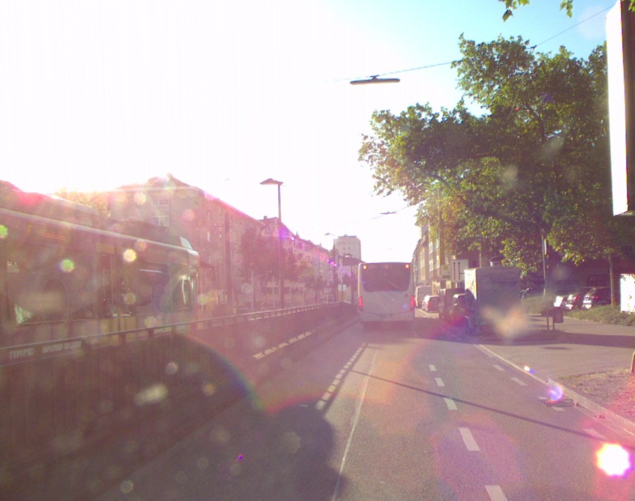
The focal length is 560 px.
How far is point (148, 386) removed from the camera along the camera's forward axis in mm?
6742

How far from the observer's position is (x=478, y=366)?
457 inches

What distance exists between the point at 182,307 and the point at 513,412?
35.8 feet

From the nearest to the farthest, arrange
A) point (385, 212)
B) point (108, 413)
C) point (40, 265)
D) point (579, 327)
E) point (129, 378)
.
1. point (108, 413)
2. point (129, 378)
3. point (40, 265)
4. point (579, 327)
5. point (385, 212)

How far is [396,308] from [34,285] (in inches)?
675

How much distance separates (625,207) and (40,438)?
7125 mm

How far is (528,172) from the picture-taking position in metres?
34.6

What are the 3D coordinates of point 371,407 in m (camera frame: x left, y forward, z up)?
(-0.77, 7.38, -2.11)

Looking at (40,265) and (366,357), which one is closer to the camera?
(40,265)

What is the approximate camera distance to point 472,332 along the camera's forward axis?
797 inches

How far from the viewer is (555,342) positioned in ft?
51.3

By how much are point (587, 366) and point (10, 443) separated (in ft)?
32.5

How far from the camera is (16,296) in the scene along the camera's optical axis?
28.7ft

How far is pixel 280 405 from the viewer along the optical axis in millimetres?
7815

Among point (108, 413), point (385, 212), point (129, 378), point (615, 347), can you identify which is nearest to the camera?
point (108, 413)

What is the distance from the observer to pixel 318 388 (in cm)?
914

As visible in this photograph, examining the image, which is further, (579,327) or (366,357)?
(579,327)

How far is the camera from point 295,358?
12980 millimetres

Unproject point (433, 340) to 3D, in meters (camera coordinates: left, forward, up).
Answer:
(-4.00, 18.41, -3.05)

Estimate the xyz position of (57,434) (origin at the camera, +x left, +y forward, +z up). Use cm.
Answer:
(219, 494, -156)

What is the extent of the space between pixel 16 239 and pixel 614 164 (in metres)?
8.69

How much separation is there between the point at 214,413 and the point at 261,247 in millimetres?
45454

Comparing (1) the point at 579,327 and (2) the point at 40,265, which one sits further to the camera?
(1) the point at 579,327
